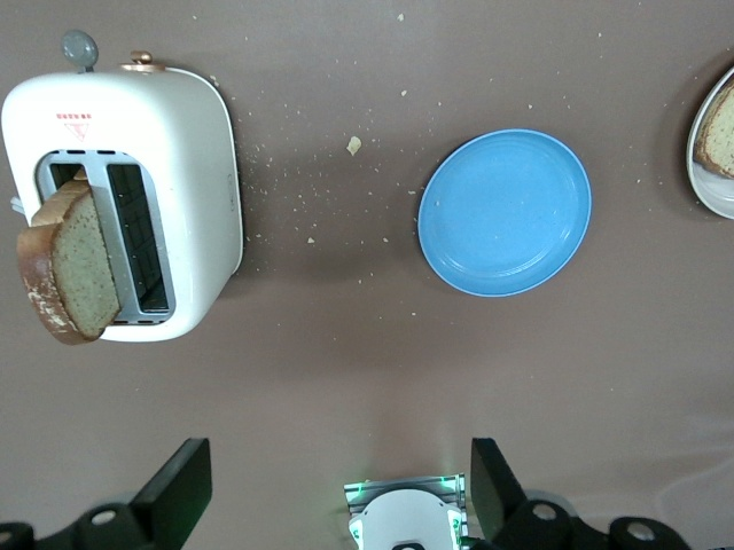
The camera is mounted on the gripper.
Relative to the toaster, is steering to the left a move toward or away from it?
toward
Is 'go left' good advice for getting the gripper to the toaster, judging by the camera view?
yes
